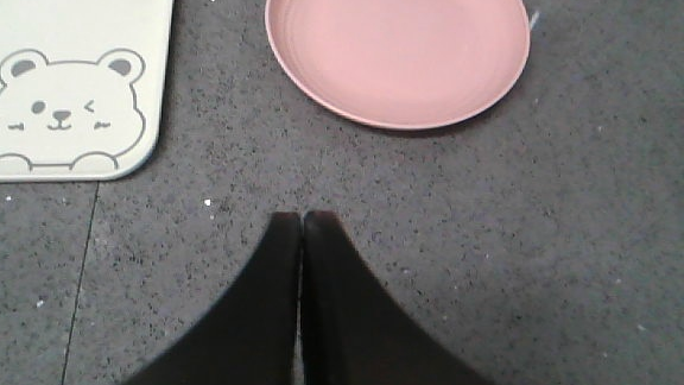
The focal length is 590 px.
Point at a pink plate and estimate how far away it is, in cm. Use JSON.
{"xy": [397, 26], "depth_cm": 46.9}
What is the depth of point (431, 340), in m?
0.075
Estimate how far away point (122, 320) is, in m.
0.354
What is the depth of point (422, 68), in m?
0.448
